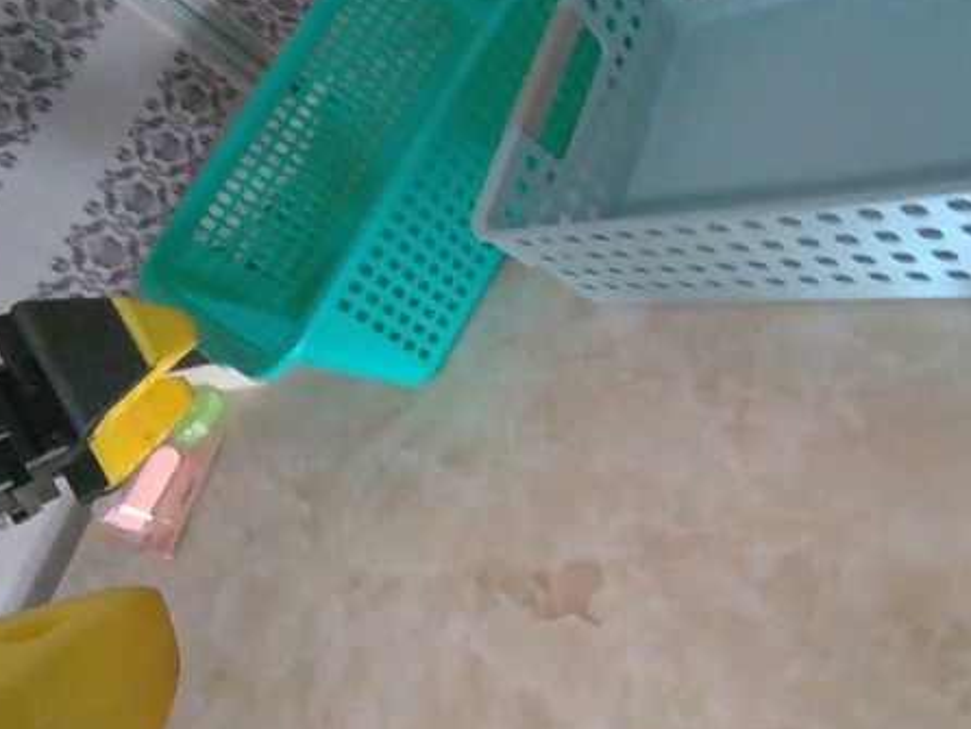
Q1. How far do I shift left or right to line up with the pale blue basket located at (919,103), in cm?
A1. 14.7 to the right

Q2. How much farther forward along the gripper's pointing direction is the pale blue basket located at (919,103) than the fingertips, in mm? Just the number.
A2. 314

